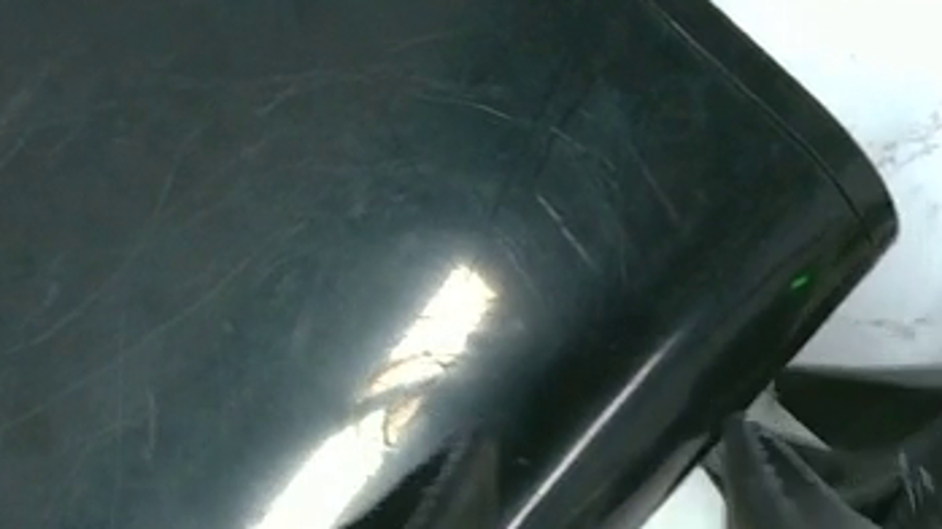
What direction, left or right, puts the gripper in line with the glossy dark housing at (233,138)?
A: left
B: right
A
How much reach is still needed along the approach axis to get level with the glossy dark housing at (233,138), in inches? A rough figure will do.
2 inches.
